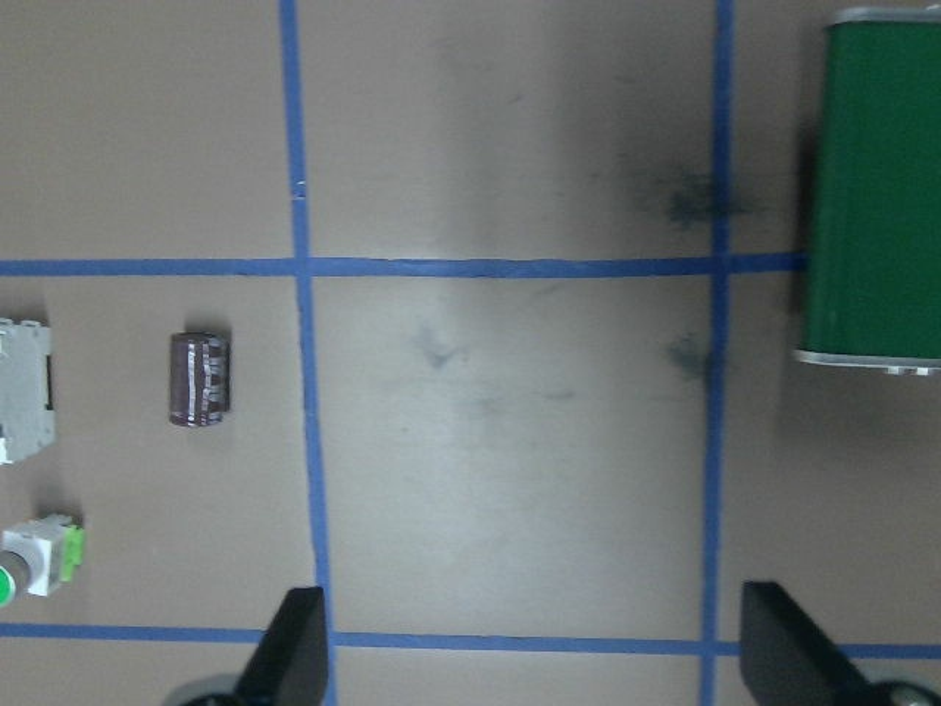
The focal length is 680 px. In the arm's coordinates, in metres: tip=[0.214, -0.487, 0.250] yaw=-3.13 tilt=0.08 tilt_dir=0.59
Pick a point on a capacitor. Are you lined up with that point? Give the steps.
Capacitor: at (197, 353)
Going straight down, the gripper lands at: (524, 388)
Gap right in the picture: about -0.187 m
Gap up in the picture: about 0.025 m
Picture right, in the arm's axes = (cos(yaw), sin(yaw)) = (cos(-3.13), sin(-3.13)) = (-1.000, -0.012)
Picture up, in the arm's axes = (-sin(yaw), cos(yaw)) = (0.012, -1.000)
Move = gap right * picture right + gap up * picture up = -0.187 * (-1.000, -0.012) + 0.025 * (0.012, -1.000) = (0.187, -0.023) m
New position = tip + move = (0.214, -0.487) + (0.187, -0.023) = (0.401, -0.510) m
Distance to move = sqrt(0.187^2 + (-0.023)^2) = 0.188 m
Lined up (within 0.02 m)? 0.188 >= 0.02, so no
